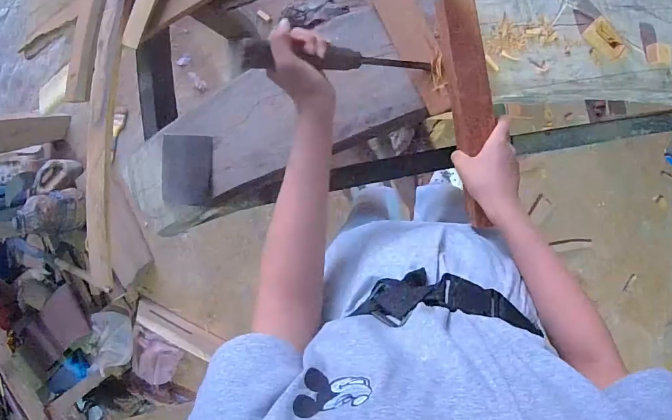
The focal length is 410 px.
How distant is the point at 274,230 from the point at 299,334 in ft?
0.332

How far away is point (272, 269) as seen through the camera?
0.376m

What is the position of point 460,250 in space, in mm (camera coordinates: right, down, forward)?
(129, 42, 416)

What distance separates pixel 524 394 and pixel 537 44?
44.9cm

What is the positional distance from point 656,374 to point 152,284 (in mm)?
1510

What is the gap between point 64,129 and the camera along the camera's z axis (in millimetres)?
1404

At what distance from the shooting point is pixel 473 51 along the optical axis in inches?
17.28

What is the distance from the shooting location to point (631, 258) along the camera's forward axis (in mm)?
1133

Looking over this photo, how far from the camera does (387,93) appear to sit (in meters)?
0.505

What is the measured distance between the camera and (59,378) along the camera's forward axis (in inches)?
42.70

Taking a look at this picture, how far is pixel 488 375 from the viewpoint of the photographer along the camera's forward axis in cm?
24.2

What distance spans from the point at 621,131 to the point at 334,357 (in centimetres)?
55.6

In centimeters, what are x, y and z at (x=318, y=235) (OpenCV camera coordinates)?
(-1.7, 2.5, 40.6)

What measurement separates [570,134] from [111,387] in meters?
1.761

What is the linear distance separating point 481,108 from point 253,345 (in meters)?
0.358

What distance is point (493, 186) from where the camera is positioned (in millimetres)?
427

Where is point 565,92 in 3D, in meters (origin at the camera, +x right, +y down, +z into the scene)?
(0.307, -0.163, 0.482)

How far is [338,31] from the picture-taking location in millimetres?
504
